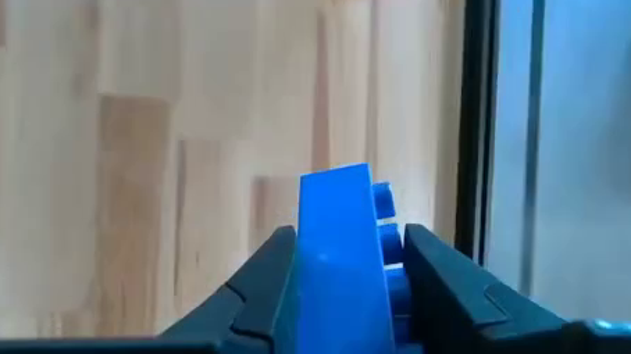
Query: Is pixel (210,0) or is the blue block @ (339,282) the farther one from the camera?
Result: pixel (210,0)
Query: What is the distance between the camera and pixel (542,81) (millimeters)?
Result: 1855
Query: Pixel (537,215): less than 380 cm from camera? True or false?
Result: true
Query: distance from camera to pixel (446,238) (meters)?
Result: 0.395
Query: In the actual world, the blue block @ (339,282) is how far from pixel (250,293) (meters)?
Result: 0.024
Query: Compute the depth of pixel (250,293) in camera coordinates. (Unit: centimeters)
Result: 7.2
